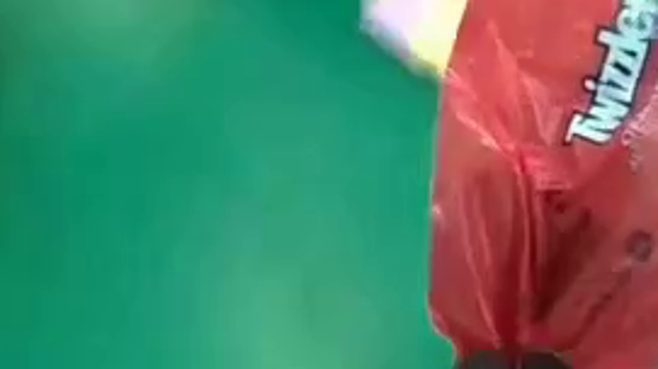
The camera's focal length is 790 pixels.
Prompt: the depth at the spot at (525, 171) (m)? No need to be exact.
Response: About 0.11 m.

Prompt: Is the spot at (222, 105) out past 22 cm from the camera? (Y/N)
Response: Y.

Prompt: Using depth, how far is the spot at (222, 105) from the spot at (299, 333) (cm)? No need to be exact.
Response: Close to 9 cm.

